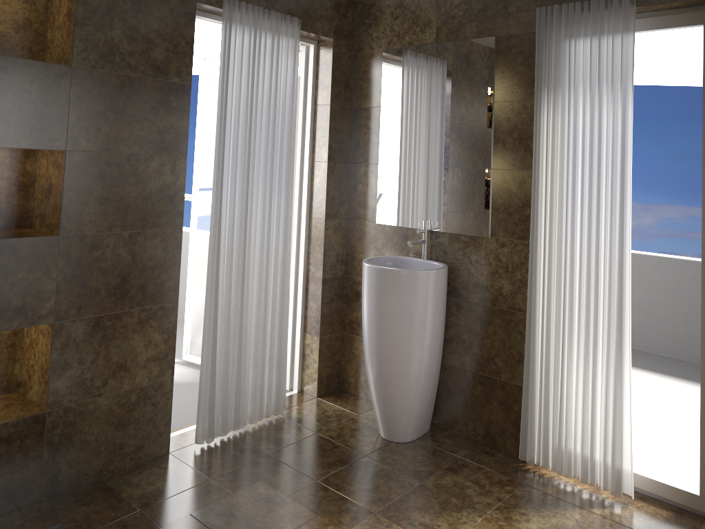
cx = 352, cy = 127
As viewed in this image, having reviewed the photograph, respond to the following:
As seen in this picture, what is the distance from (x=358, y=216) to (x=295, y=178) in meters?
0.47

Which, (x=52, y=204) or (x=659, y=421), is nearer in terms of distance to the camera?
(x=52, y=204)

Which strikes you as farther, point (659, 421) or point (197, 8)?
point (659, 421)

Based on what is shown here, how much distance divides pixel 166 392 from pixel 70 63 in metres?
1.60

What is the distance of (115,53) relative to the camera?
2671 mm

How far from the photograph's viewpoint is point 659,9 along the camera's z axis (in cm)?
275

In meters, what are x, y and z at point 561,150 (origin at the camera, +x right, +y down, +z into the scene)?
(1.01, 0.11, 2.87)

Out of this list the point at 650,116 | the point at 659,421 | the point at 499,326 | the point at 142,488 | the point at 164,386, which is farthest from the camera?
the point at 650,116

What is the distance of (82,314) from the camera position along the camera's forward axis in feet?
8.38

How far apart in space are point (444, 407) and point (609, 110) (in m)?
1.81

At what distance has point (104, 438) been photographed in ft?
8.59

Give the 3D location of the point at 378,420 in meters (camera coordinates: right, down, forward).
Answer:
(0.14, 1.53, 3.11)

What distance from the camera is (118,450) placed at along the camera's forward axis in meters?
2.67

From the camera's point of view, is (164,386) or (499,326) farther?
(499,326)

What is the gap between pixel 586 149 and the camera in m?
2.83

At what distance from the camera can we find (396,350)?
2.99m

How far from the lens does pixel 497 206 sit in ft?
10.3

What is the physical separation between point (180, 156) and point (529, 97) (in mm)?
1780

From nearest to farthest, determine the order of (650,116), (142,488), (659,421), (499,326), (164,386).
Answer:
(142,488), (164,386), (499,326), (659,421), (650,116)

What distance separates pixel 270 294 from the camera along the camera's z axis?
3.29m

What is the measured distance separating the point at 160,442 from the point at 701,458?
7.91 feet

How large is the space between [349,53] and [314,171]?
0.79m

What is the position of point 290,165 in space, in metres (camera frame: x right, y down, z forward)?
(-0.35, 0.22, 3.39)
